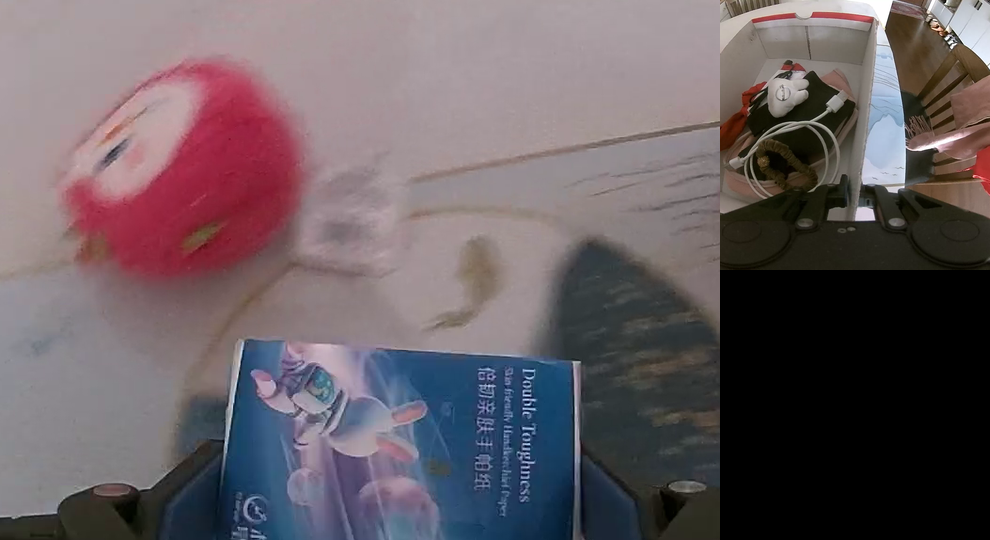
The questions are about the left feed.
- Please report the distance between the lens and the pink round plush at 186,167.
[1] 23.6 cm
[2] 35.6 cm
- [1]
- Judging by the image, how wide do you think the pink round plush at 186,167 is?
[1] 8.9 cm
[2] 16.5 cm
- [1]
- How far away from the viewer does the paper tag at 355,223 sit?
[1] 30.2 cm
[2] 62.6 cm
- [1]
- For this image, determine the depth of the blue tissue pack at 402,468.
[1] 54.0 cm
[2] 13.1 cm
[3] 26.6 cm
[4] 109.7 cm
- [2]
